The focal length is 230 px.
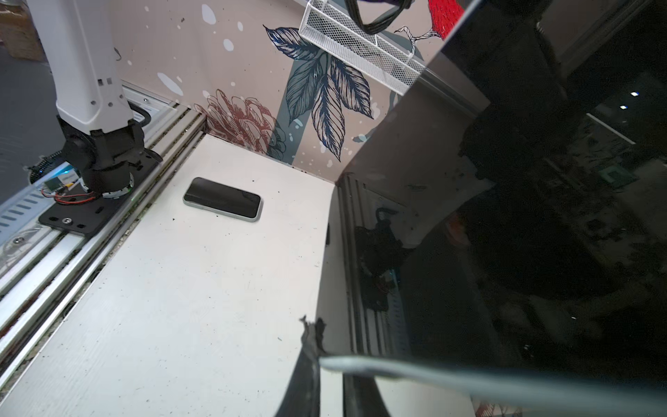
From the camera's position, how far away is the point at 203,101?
0.643 metres

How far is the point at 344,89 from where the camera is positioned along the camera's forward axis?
0.620 metres

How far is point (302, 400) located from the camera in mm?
61

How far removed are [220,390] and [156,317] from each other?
0.136 metres

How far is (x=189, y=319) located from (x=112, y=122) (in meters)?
0.289

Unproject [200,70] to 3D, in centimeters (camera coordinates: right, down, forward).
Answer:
(-33.4, -32.0, 59.3)

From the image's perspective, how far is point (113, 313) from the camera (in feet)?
1.081

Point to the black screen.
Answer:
[541, 253]

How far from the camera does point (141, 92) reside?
611 millimetres

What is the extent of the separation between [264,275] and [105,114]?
0.330 m

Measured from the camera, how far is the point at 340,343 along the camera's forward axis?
0.248ft

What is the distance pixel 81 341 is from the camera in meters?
0.301

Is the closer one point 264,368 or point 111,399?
point 111,399

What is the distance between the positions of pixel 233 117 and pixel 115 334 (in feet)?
1.749

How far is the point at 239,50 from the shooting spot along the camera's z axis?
563mm

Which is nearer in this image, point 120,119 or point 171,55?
point 120,119

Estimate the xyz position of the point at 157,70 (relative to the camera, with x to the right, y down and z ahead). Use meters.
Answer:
(-0.446, -0.322, 0.595)

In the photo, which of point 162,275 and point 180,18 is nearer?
point 162,275
